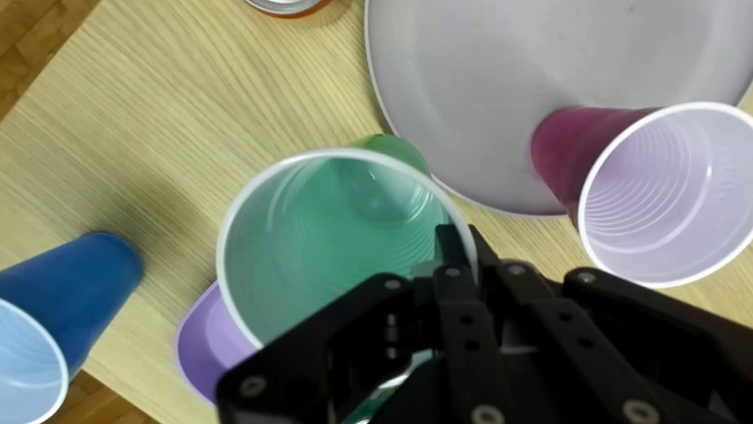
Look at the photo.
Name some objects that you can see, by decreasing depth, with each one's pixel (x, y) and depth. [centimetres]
1. purple plastic bowl: [208, 343], 36.6 cm
2. gray plate: [469, 83], 29.6 cm
3. blue plastic cup: [55, 304], 24.2 cm

